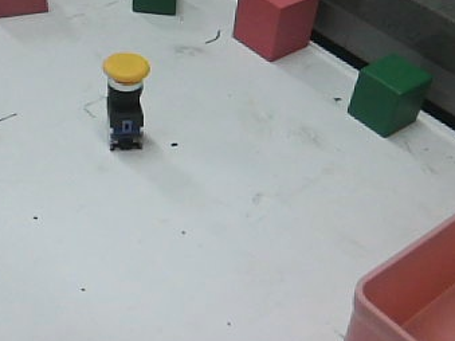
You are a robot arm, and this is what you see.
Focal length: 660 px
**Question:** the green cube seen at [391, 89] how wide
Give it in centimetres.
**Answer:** 6.6 cm

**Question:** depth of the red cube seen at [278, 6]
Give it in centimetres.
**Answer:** 64.9 cm

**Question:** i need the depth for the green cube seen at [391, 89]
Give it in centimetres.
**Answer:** 59.2 cm

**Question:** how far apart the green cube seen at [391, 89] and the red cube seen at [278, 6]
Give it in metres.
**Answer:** 0.144 m

